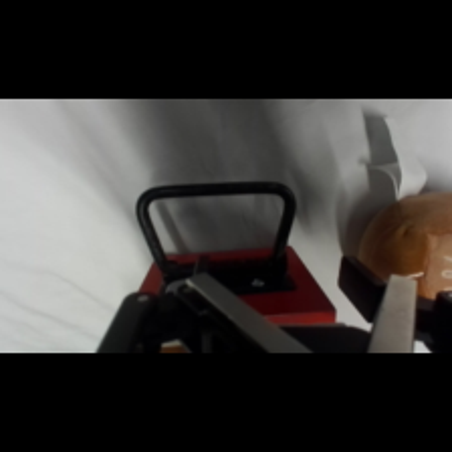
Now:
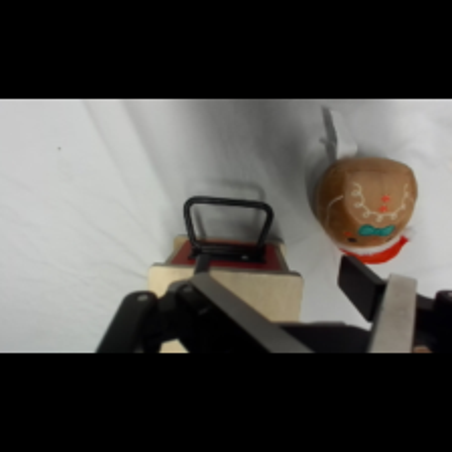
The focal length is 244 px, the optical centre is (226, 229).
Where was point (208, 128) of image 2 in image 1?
[176, 154]
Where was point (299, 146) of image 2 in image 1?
[327, 172]
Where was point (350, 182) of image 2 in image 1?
[438, 255]
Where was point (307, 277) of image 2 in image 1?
hidden
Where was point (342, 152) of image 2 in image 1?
[403, 185]
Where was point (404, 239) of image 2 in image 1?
out of view
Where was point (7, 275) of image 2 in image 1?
out of view
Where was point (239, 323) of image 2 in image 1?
on the gripper
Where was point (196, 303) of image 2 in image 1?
on the gripper
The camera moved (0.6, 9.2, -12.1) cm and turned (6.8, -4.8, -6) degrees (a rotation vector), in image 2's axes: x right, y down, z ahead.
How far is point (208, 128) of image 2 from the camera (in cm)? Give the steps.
Same point in image 1: (176, 154)
Lens distortion: small
With the camera's turn undone = (176, 154) rotated by (-6.8, 4.8, 6) degrees = (204, 182)
Parallax in y = 182 - 128 = 54 px
Pixels from centre = 182 - 229 = -47 px
Depth = (focal length * move down - pixels from centre * move ahead) / parallax = (244 * 9.2 - (-47) * (-12.1)) / 54 = (2244.8 - 568.7) / 54 = 1676.1 / 54 = 31.0 cm
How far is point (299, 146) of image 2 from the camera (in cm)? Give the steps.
Same point in image 1: (327, 172)
Lens distortion: small
With the camera's turn undone = (327, 172) rotated by (-6.8, 4.8, 6) degrees = (354, 212)
Parallax in y = 212 - 146 = 66 px
Pixels from centre = 212 - 229 = -17 px
Depth = (focal length * move down - pixels from centre * move ahead) / parallax = (244 * 9.2 - (-17) * (-12.1)) / 66 = (2244.8 - 205.7) / 66 = 2039.1 / 66 = 30.9 cm
